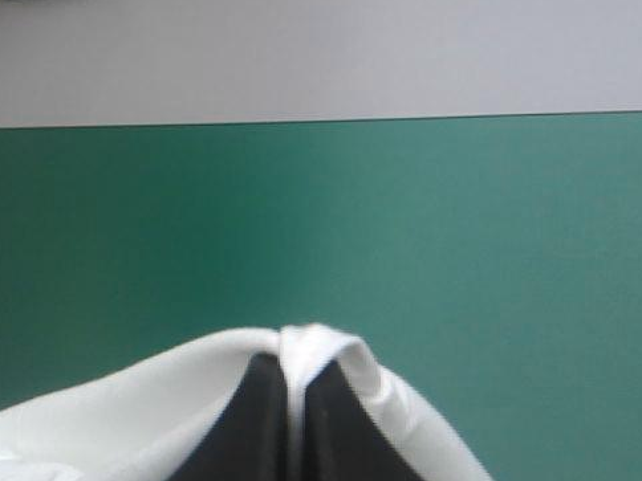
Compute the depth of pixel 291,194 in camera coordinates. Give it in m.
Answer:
Around 0.638 metres.
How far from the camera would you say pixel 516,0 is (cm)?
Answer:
Close to 184.1 centimetres.
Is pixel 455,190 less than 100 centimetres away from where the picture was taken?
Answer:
Yep
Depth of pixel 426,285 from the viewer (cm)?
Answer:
It's about 56.7 centimetres away.
